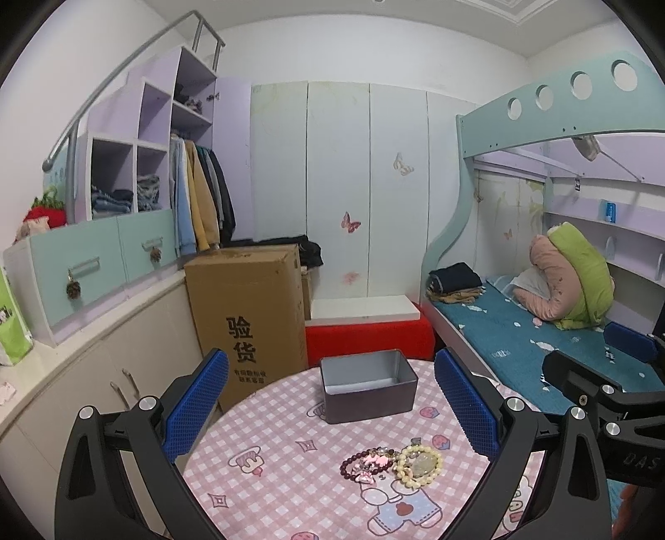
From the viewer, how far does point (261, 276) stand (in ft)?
3.007

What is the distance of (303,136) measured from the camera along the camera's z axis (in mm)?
1435

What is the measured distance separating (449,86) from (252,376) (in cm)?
221.0

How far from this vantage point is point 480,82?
1.303m

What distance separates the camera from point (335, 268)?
169.0 centimetres

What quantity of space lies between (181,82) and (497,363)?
2305mm

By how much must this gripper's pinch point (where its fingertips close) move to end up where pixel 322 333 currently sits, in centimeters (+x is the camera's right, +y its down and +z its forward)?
(-6.2, 26.7, 126.8)

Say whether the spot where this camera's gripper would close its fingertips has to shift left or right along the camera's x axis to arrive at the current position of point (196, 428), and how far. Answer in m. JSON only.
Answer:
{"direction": "left", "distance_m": 0.050}

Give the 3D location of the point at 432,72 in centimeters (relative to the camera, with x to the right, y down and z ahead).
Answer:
(70.6, -147.9, 130.0)

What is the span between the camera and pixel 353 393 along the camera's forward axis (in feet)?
1.112

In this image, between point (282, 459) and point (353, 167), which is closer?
point (282, 459)

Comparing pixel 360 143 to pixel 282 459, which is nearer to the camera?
pixel 282 459

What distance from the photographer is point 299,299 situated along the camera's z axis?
1.158 m

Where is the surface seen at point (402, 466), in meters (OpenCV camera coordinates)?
(0.087, 0.239, 0.254)

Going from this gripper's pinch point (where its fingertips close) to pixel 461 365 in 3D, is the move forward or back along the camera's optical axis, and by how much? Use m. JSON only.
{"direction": "back", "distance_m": 0.041}

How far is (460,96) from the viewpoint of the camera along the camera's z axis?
1.352 m

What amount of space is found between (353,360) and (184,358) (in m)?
0.818

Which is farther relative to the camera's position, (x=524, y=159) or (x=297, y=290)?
(x=524, y=159)

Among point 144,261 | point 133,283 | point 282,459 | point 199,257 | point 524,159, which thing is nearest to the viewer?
point 282,459

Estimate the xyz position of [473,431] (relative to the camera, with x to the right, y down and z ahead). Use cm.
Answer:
(4.9, 5.4, 6.9)

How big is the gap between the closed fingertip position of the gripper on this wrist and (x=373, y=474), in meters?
0.258

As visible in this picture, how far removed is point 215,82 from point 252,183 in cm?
80.2

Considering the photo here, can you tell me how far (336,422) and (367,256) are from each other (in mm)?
1388

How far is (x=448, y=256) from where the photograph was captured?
5.469ft

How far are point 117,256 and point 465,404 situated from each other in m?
0.964

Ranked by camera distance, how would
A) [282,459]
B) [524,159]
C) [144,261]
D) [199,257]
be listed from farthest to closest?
[524,159] → [199,257] → [144,261] → [282,459]

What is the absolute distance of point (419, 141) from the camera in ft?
4.771
